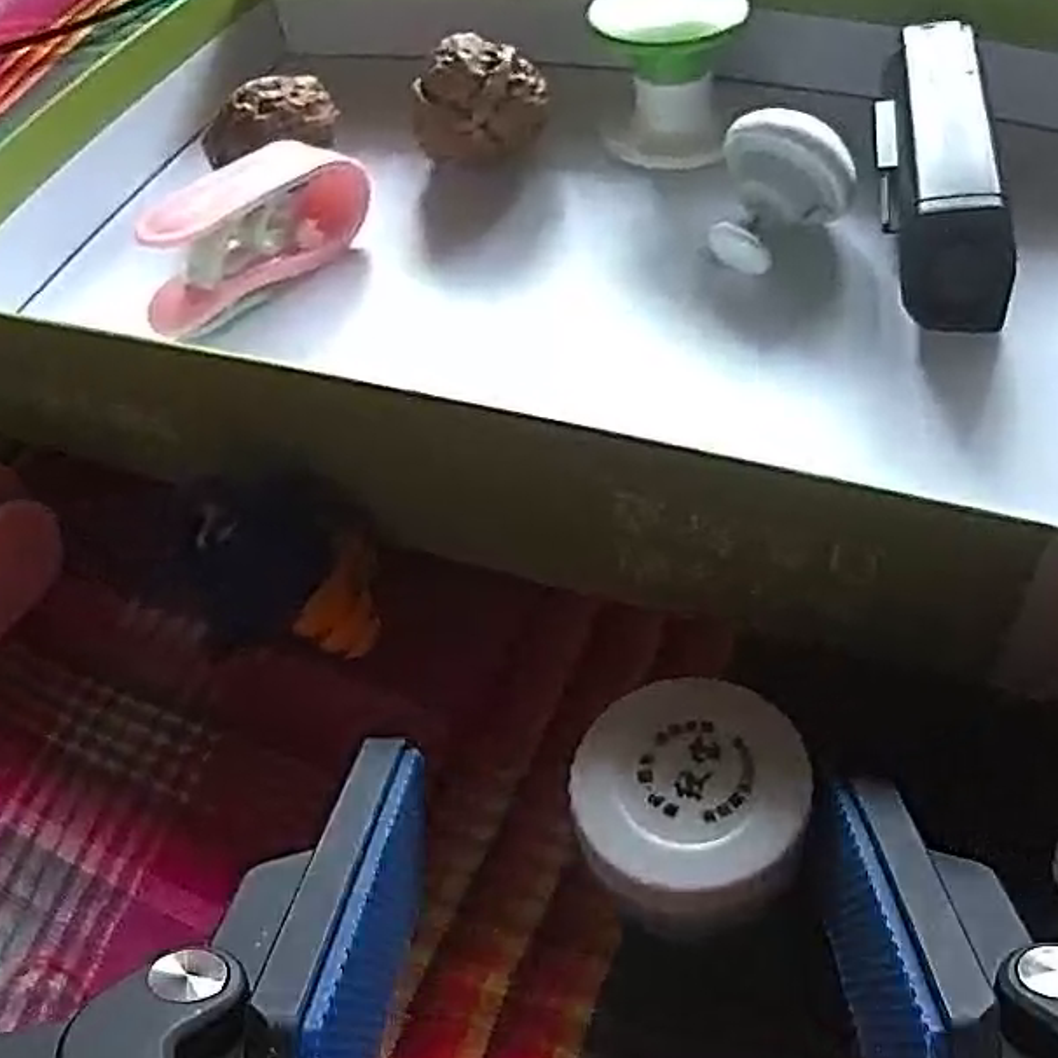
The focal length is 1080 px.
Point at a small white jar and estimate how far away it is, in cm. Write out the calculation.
Position in the image: (692, 800)
Opposite edges: (691, 678), (691, 933)
Size in the image = 933 - 678 = 255 px
Actual size ~ 2.7 cm
Distance = focal length * actual size / size in the image = 1080 * 2.7 / 255 = 11.4 cm
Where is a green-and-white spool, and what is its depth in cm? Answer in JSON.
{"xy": [666, 72], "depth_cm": 20.2}
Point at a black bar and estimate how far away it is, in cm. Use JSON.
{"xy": [950, 177], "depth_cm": 16.2}
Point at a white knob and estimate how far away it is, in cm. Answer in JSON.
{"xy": [784, 185], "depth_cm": 18.1}
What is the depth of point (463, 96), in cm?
20.0
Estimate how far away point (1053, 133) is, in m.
0.210
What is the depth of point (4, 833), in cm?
13.1
